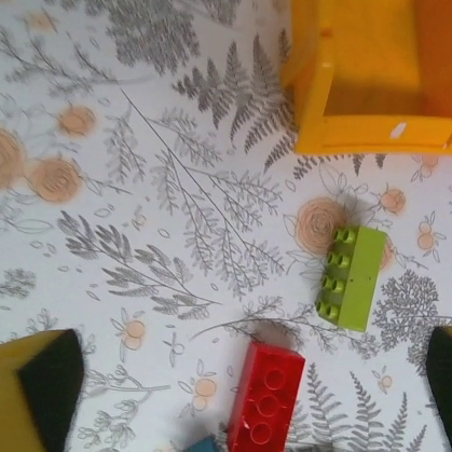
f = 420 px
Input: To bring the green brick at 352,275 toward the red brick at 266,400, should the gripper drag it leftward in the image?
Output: Yes
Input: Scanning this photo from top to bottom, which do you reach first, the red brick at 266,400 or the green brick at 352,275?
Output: The green brick
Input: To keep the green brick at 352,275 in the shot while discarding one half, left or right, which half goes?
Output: Left
